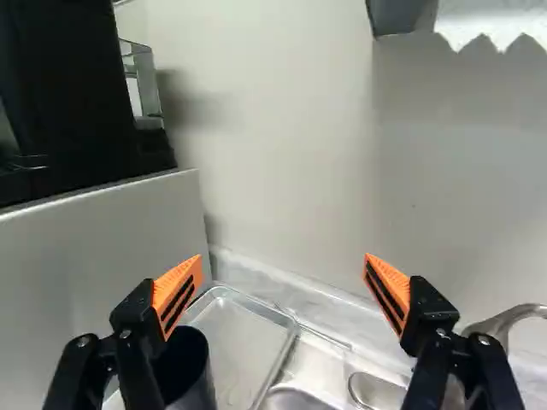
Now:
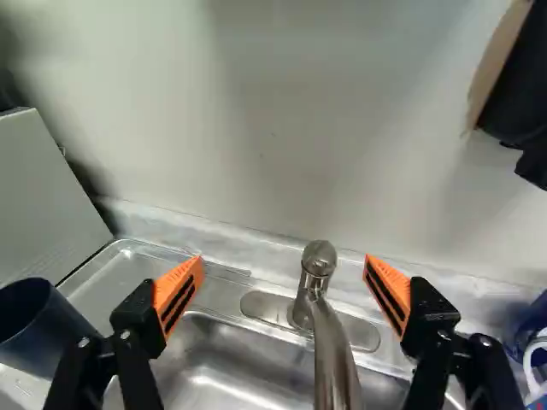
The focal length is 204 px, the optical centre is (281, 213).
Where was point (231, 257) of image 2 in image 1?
[329, 324]
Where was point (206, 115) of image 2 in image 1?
[343, 186]
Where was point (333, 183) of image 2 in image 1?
[477, 261]
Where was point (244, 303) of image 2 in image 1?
[352, 386]
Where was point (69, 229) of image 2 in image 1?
hidden
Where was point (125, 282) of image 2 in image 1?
[220, 334]
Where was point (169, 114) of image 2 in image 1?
[306, 182]
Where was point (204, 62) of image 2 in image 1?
[358, 145]
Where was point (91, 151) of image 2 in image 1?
[215, 204]
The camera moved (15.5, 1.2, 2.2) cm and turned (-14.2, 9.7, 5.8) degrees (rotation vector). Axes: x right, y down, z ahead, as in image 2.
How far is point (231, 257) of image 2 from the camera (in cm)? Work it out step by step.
In image 1: (329, 324)
Lens distortion: small
Corrected for the turn = (329, 324) rotated by (14.2, -9.7, -5.8) degrees = (298, 260)
Disparity in x = 298 − 231 = 67 px
Pixels from centre = 298 − 281 = 17 px
Depth = (focal length × move right − pixels from centre × move ahead) ÷ disparity = (204 × 15.5 − 17 × 2.2) ÷ 67 = (3162 − 37.4) ÷ 67 = 3124.6 ÷ 67 = 46.6 cm
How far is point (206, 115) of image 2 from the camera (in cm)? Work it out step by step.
In image 1: (343, 186)
Lens distortion: small
Corrected for the turn = (343, 186) rotated by (14.2, -9.7, -5.8) degrees = (304, 129)
Disparity in x = 304 − 206 = 98 px
Pixels from centre = 304 − 281 = 23 px
Depth = (focal length × move right − pixels from centre × move ahead) ÷ disparity = (204 × 15.5 − 23 × 2.2) ÷ 98 = (3162 − 50.6) ÷ 98 = 3111.4 ÷ 98 = 31.7 cm
